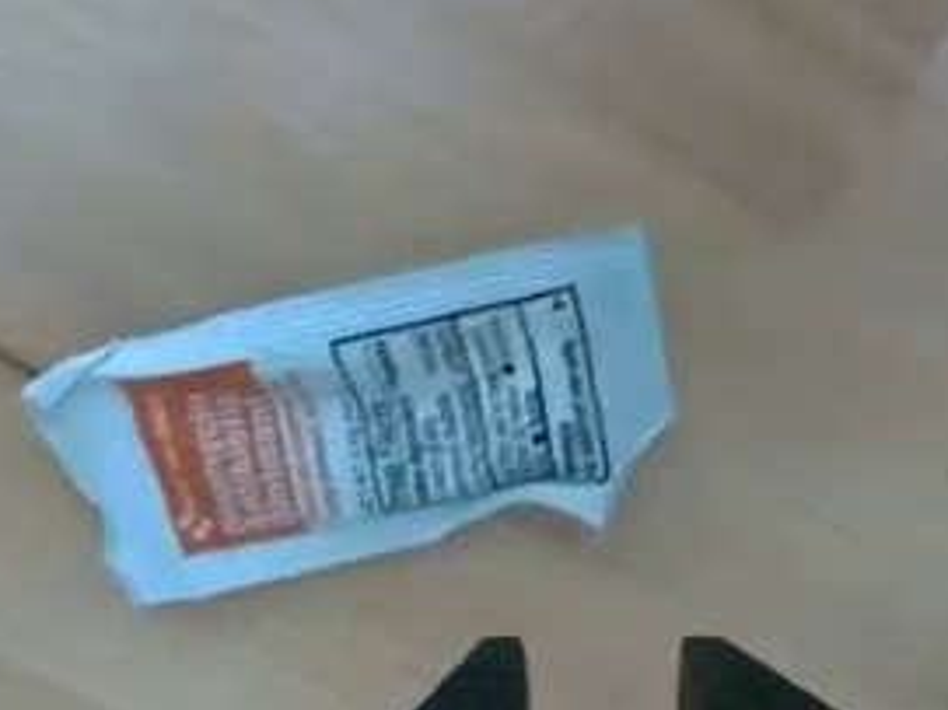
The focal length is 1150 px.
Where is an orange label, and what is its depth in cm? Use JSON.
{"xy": [218, 459], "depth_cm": 12.1}
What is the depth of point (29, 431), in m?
0.12
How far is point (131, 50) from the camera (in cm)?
10.1
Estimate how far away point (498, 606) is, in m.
0.13
